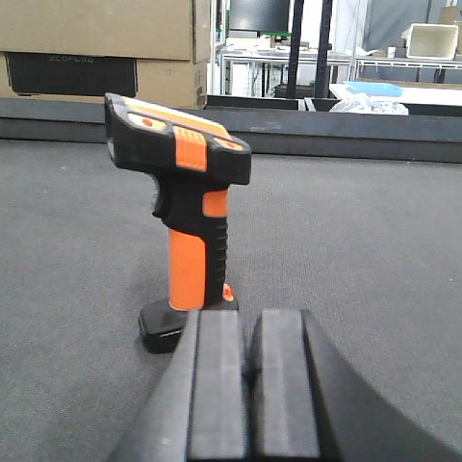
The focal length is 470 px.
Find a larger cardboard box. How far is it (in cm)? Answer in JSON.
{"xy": [175, 84], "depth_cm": 93.7}
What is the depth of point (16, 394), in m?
0.32
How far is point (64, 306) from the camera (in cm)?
41.4
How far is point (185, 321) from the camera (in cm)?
36.1
